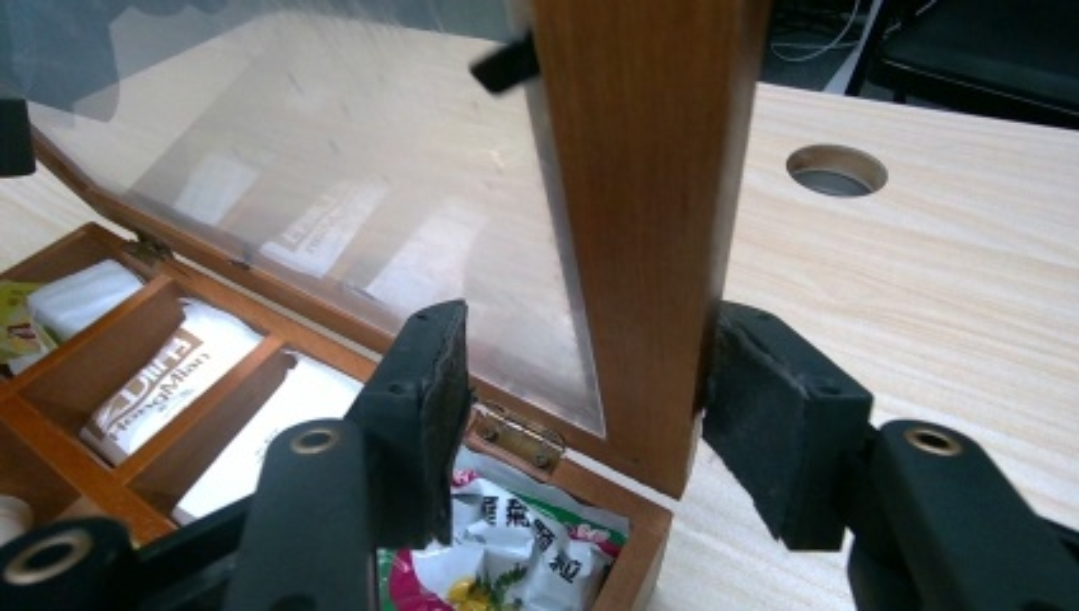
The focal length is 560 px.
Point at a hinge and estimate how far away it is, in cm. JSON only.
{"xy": [505, 436], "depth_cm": 14.5}
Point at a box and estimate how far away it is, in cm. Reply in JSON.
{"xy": [540, 207], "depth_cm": 7.4}
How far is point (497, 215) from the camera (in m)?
0.081
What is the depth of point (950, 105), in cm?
79.7
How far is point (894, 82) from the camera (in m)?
0.837
